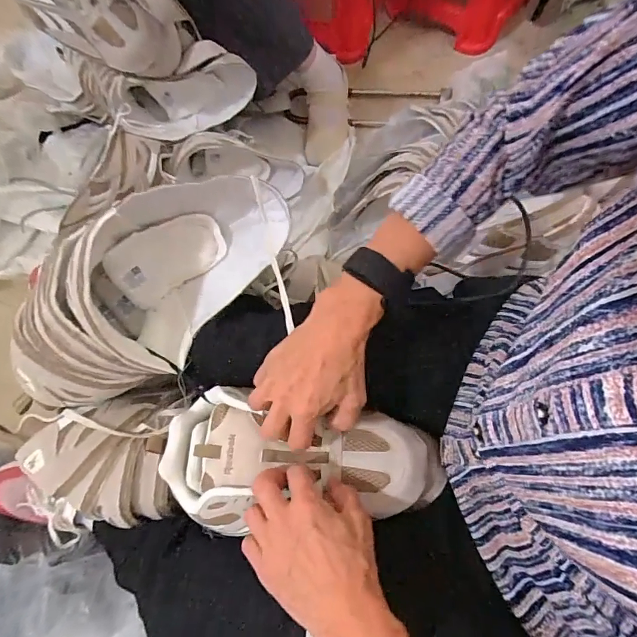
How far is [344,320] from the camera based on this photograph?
1.063 feet

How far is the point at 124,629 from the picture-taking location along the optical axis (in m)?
0.491

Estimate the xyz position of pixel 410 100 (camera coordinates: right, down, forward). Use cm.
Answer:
(23.1, -54.8, 102.2)

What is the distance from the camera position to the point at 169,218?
1.431 ft

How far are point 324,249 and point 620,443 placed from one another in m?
0.729

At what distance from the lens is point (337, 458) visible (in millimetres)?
378

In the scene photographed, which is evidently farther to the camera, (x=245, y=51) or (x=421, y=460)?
(x=245, y=51)

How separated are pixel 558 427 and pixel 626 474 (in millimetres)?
44

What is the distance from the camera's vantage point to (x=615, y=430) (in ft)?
0.590

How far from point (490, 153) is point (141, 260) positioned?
364 millimetres

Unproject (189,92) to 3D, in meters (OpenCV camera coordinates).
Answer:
(-0.241, -0.422, 0.760)

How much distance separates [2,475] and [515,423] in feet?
2.363

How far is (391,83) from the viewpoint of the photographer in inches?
43.09

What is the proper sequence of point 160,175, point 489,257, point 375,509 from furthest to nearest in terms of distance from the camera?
1. point 160,175
2. point 489,257
3. point 375,509

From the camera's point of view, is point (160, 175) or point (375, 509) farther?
point (160, 175)

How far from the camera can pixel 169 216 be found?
1.423 ft

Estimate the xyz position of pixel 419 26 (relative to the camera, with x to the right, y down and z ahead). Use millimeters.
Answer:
(261, -758, 1057)

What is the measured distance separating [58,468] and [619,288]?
525 millimetres

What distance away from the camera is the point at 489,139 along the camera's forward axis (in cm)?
29.4

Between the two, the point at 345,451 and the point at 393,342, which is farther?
the point at 393,342

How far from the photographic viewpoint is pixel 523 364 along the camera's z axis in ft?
0.849

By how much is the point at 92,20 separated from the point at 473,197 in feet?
1.983

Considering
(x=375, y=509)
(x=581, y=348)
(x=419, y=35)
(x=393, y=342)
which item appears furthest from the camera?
(x=419, y=35)
